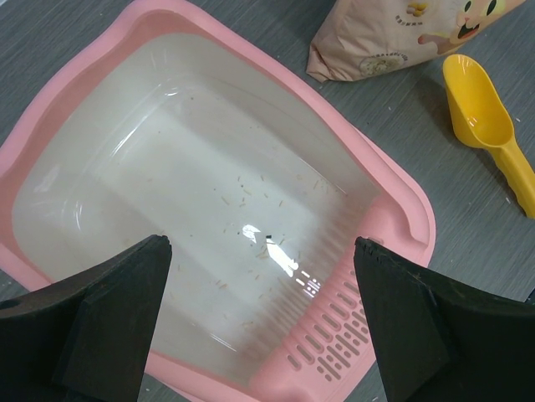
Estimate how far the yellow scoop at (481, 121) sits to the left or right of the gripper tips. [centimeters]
I'd say 26.9 centimeters right.
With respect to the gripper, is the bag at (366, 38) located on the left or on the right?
My answer: right.
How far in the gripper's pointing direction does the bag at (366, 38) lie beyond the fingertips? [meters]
That'd be 0.252 meters.
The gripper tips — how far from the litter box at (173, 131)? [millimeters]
Looks like 273 millimeters.
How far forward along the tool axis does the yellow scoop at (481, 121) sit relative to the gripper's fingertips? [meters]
About 0.249 meters.
